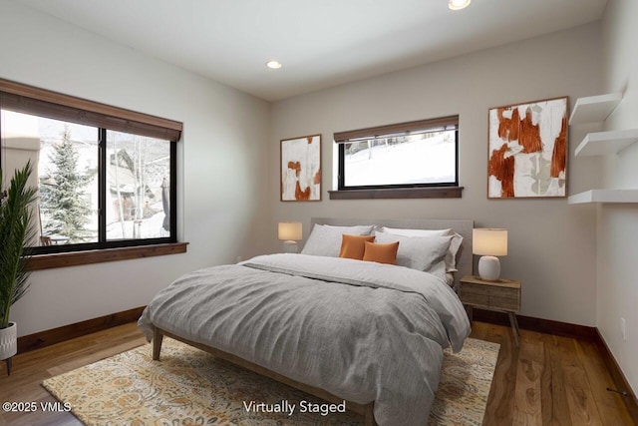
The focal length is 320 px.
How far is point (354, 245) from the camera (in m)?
3.07
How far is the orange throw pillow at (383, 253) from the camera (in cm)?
282.8
